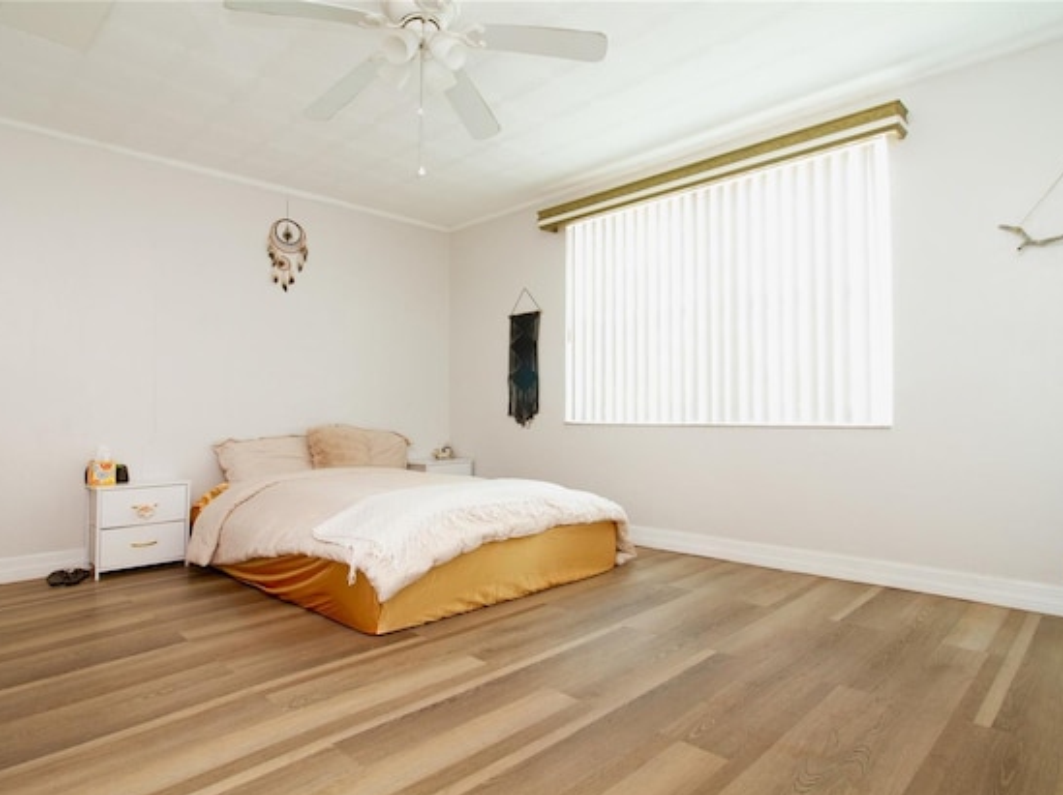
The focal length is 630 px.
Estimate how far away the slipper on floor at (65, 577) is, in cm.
340.6
